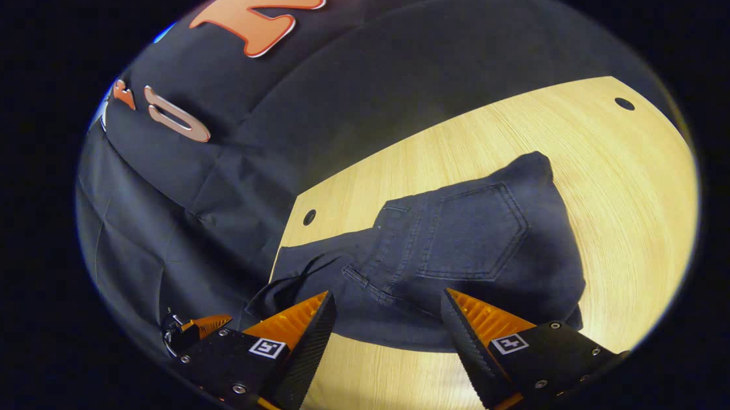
Of the surface at (256,189) and the surface at (383,230), the shallower in depth is the surface at (383,230).
The distance from the camera to the surface at (500,252) is 15 cm.
The surface at (251,333) and the surface at (521,206) differ in depth, and the closer of them is the surface at (251,333).
Measured from the camera, the surface at (410,270) is 23 cm away.
